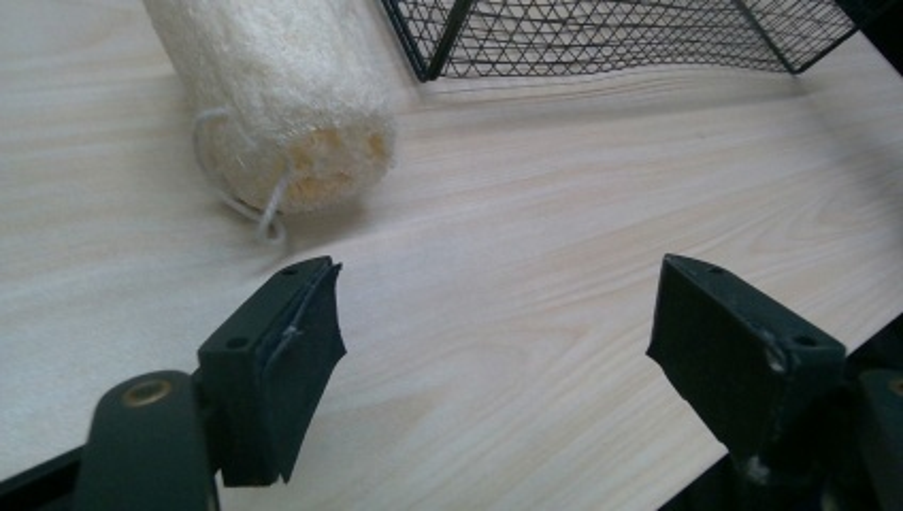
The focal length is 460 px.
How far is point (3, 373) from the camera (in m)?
0.12
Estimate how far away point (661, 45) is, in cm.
32.9
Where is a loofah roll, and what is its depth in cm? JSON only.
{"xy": [267, 56], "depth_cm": 12.5}
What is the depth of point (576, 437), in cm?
17.5
